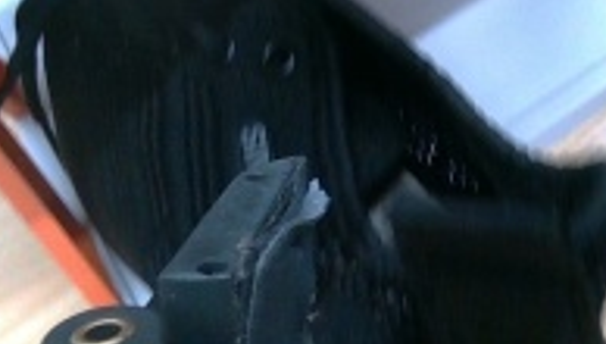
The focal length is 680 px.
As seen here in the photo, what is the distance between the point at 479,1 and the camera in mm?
266

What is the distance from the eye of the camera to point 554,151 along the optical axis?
0.743 feet

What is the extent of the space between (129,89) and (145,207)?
31mm

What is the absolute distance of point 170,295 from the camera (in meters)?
0.07

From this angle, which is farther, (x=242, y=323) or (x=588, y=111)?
(x=588, y=111)

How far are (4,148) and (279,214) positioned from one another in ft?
0.47

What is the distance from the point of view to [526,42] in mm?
247

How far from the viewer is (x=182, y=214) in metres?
0.17

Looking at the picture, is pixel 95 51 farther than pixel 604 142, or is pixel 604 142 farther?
pixel 604 142

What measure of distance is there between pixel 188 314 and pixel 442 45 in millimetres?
206

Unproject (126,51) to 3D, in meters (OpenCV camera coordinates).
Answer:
(-0.044, -0.031, 0.183)

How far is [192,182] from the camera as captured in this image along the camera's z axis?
0.567 feet

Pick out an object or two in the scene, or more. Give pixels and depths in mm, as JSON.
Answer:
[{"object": "black shoe", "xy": [270, 111], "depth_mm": 163}]

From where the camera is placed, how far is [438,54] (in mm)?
255

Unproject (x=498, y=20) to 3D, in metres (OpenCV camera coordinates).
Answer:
(0.077, -0.060, 0.258)

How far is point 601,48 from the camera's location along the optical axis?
0.775 feet

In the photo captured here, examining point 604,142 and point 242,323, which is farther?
point 604,142
